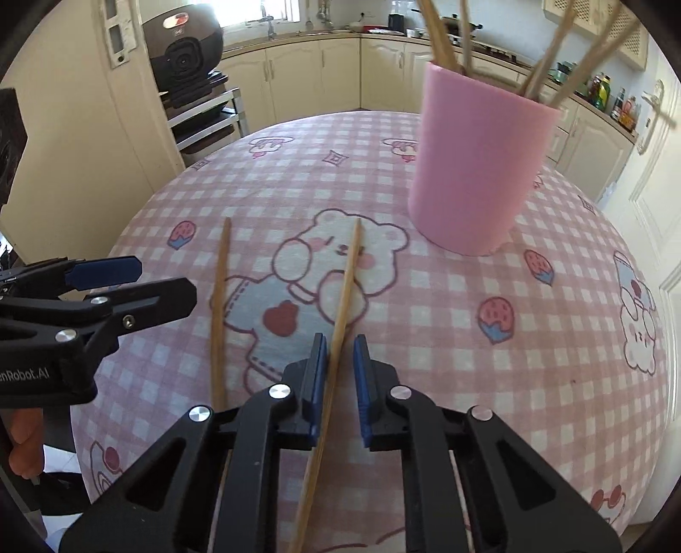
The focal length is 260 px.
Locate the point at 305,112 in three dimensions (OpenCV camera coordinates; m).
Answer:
(-0.237, -1.145, 1.567)

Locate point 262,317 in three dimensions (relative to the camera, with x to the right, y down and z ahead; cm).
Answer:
(-4.1, 2.2, 13.7)

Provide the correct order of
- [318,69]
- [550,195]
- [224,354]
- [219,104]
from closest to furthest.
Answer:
[224,354] → [550,195] → [219,104] → [318,69]

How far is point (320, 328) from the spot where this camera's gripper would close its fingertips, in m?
0.01

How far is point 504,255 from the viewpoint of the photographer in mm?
157

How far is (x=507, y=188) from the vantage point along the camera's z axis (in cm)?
11.3

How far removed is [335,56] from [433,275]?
1.98m

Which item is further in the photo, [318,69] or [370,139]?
[318,69]

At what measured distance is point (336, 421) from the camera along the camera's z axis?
0.10 m

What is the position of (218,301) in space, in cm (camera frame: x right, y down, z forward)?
(-7.1, 1.4, 14.2)

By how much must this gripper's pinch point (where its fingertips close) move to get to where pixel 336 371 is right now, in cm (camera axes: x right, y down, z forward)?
(-0.2, 0.8, -1.0)

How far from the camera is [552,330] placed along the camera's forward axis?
12.2 centimetres

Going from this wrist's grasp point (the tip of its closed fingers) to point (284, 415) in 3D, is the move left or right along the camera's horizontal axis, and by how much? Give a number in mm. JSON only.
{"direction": "left", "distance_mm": 18}

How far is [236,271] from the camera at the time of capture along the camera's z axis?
0.510ft

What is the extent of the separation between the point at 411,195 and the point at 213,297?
5.77 inches

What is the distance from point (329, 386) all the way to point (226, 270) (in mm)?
96

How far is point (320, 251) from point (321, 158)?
11.6 cm

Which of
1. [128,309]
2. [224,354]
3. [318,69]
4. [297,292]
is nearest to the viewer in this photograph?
[128,309]

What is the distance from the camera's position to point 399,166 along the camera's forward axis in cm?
21.7

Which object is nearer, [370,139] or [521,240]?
[521,240]

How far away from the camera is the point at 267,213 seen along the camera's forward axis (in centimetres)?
18.6

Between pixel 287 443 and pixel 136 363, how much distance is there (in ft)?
0.39

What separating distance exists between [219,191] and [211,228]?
0.05 meters

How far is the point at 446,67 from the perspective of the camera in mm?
107

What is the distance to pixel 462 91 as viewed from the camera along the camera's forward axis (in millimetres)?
85

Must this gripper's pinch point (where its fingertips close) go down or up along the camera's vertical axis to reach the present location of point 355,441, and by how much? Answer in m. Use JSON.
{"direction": "down", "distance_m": 0.036}

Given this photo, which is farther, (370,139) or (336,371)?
(370,139)
